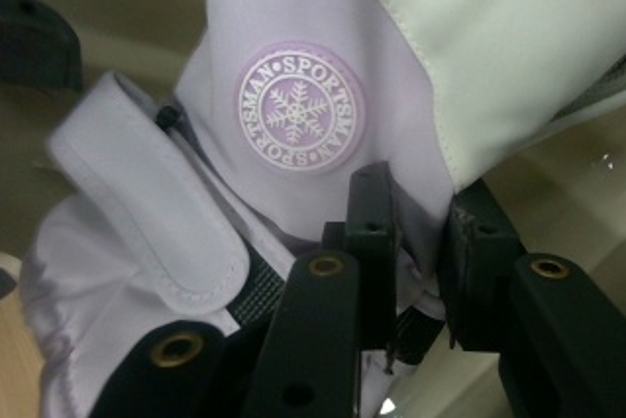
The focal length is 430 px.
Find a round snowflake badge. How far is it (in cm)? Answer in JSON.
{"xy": [299, 97], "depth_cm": 8.0}
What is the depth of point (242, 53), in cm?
8.2
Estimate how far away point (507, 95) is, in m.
0.074
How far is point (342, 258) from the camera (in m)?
0.070
